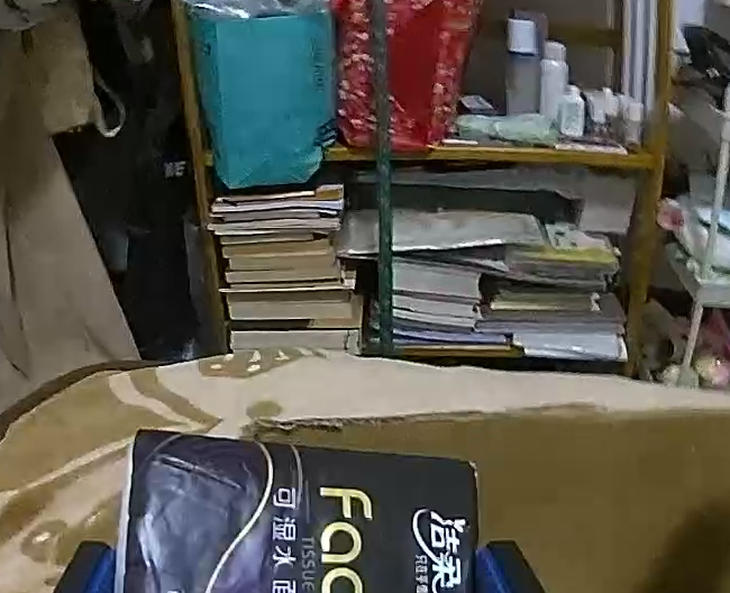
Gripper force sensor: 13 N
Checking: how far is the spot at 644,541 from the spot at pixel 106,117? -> distance from the spot at 644,541 to the spot at pixel 106,117 is roughly 98.7 cm
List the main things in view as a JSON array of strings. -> ["tissue pack", "gripper jaws", "patterned brown and cream surface", "shelf", "teal bag", "red bag", "bottles", "stacks of books and papers", "green pole", "white rack"]
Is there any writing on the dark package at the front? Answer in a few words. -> Yes, there is writing.
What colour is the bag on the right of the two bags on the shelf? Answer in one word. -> Red
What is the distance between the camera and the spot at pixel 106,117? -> The depth of the spot at pixel 106,117 is 100.7 cm.
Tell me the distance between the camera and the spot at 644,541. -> Seen from the camera, the spot at 644,541 lies at a depth of 25.6 cm.
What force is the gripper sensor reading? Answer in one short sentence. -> The gripper force sensor reads 13 N.
